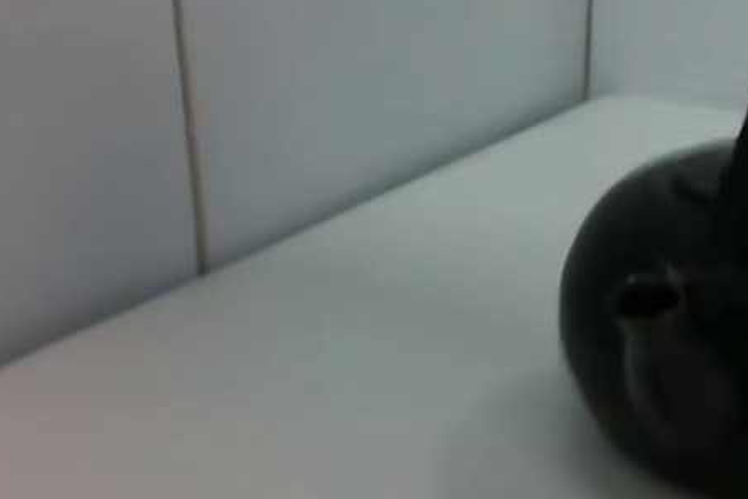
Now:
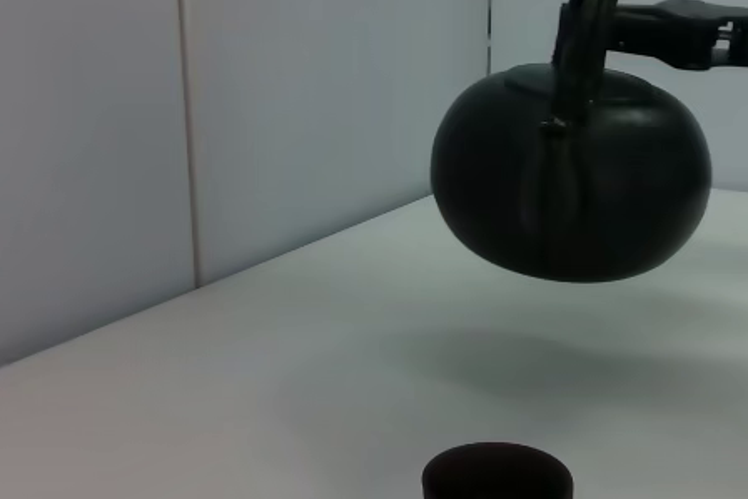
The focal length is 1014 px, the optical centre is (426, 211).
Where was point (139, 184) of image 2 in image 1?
[110, 140]
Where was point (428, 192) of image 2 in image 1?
[513, 131]
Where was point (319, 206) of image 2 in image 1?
[371, 156]
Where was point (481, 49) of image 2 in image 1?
out of view
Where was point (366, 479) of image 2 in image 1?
out of view
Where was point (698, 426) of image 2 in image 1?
out of view
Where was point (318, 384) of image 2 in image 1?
[346, 455]
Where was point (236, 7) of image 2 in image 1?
out of view
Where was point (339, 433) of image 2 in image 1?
out of view
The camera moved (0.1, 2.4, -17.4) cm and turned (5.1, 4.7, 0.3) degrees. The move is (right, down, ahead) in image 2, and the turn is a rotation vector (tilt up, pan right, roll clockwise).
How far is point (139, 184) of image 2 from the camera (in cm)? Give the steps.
In image 1: (110, 140)
Lens distortion: small
Corrected for the turn = (110, 140) rotated by (-5.1, -4.7, -0.3) degrees = (17, 232)
Shift in x = 17 - 139 = -122 px
Pixels from centre = 17 - 426 = -409 px
Depth = (focal length * move right - pixels from centre * move ahead) / shift = (1014 * 0.1 - (-409) * (-17.4)) / (-122) = (101.4 - 7116.6) / (-122) = -7015.2 / (-122) = 57.5 cm
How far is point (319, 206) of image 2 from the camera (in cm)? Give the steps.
In image 1: (371, 156)
Lens distortion: small
Corrected for the turn = (371, 156) rotated by (-5.1, -4.7, -0.3) degrees = (287, 247)
Shift in y = 247 - 206 = 41 px
Pixels from centre = 247 - 211 = 36 px
Depth = (focal length * move down - pixels from centre * move ahead) / shift = (1014 * 2.4 - 36 * (-17.4)) / 41 = (2433.6 - (-626.4)) / 41 = 3060 / 41 = 74.6 cm
